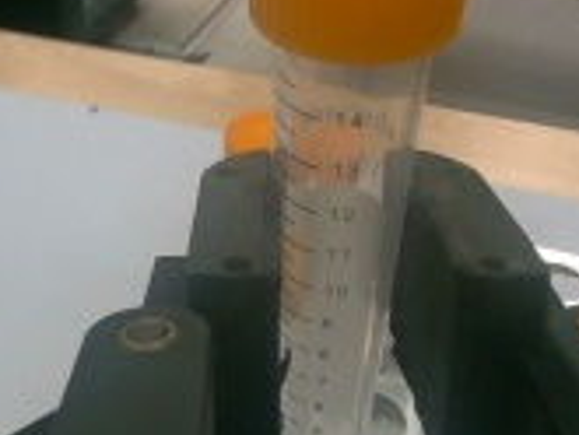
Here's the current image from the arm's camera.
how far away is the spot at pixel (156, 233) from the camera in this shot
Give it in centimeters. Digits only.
36.5
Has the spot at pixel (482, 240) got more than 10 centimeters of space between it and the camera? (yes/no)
No.
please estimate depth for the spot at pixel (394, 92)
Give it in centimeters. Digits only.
6.9
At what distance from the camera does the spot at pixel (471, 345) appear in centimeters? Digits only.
7.4
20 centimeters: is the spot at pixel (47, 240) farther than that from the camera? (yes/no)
Yes.
